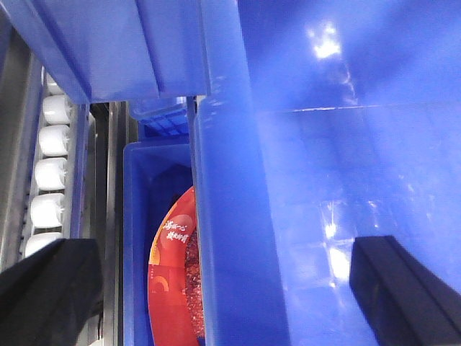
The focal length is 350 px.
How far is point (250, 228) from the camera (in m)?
0.122
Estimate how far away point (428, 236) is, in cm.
29.2
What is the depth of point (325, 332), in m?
0.261
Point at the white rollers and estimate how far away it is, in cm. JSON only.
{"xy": [54, 144], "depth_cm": 34.9}
